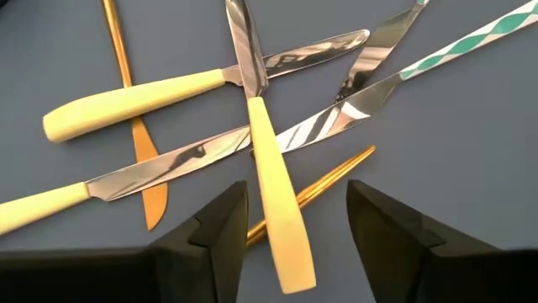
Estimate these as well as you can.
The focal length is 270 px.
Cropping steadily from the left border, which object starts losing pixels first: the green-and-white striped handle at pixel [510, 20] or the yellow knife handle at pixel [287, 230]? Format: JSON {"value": "the yellow knife handle"}
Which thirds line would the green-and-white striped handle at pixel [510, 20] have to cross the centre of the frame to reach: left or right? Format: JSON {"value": "left"}
